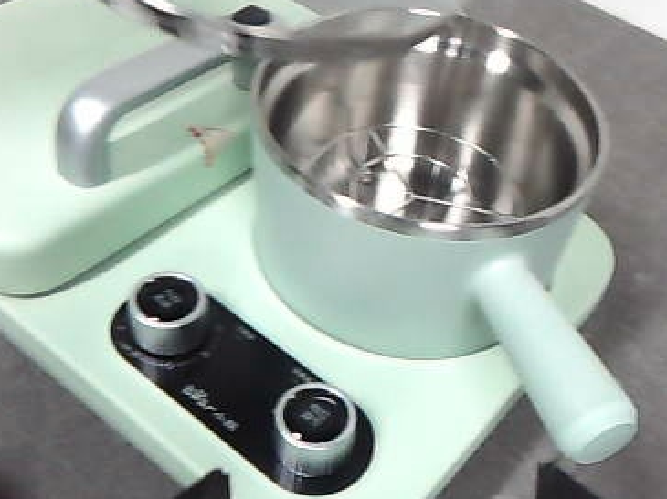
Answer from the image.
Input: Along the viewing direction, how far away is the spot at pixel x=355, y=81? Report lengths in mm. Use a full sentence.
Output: The spot at pixel x=355, y=81 sits 395 millimeters from the camera.
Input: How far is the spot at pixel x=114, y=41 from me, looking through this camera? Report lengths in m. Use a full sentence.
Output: Along the camera's viewing axis, the spot at pixel x=114, y=41 is 0.458 meters out.
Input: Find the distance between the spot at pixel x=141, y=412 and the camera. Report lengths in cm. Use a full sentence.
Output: From where the picture was taken, the spot at pixel x=141, y=412 is about 34.3 centimeters away.
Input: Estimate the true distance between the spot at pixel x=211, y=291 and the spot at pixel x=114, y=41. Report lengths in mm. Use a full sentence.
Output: The distance separating the spot at pixel x=211, y=291 and the spot at pixel x=114, y=41 is roughly 159 millimeters.
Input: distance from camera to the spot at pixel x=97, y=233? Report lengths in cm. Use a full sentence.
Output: The range from the camera to the spot at pixel x=97, y=233 is 38.2 centimeters.
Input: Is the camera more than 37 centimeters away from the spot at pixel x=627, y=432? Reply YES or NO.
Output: NO
